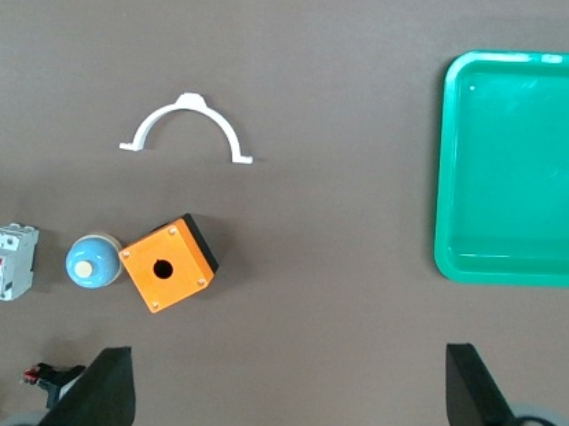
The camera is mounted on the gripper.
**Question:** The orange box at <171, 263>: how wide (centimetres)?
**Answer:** approximately 8.6 cm

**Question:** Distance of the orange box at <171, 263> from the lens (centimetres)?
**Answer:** approximately 57.3 cm

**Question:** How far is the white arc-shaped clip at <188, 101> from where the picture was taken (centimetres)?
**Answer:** approximately 60.3 cm

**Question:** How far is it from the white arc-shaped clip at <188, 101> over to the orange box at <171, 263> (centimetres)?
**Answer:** approximately 18.1 cm

